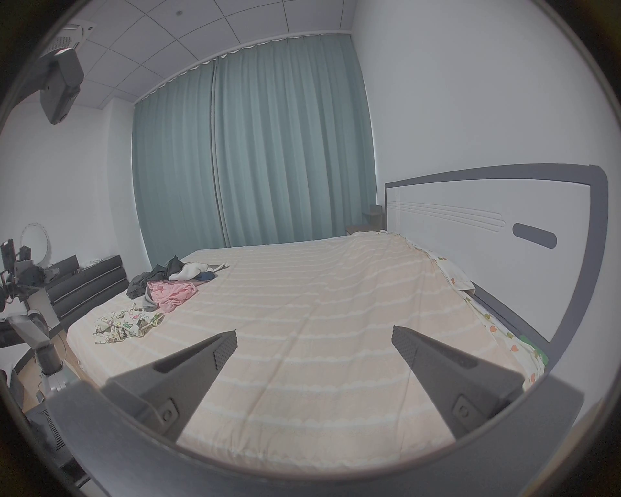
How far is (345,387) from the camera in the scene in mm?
279

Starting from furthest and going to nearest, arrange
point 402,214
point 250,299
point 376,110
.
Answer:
point 376,110
point 402,214
point 250,299

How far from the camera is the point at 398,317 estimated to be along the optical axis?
1.356 feet

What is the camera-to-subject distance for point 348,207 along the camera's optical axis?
178.8 cm

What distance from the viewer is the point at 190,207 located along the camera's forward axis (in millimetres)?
1754

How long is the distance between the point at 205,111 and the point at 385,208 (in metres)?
2.282

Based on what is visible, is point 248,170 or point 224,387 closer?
point 224,387

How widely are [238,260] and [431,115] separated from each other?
149.8cm

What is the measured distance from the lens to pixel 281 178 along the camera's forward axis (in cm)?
165.5

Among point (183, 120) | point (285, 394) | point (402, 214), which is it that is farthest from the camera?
point (183, 120)

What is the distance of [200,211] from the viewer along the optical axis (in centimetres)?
177.9

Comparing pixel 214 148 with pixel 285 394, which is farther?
pixel 214 148

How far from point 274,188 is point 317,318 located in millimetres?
1524

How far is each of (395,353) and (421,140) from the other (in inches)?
40.67

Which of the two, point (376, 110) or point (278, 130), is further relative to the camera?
point (278, 130)

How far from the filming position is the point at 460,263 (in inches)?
21.70

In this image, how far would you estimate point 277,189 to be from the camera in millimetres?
1700

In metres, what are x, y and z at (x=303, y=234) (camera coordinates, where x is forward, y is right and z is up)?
(1.825, -0.074, 0.156)

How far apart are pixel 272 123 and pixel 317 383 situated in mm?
2022

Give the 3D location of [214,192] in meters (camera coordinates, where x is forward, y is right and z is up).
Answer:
(1.696, -1.097, 0.646)

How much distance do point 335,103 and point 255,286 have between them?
1.918 metres

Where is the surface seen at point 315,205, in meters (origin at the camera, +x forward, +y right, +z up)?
(1.735, 0.058, 0.457)

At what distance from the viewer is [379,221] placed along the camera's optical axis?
152.9 cm
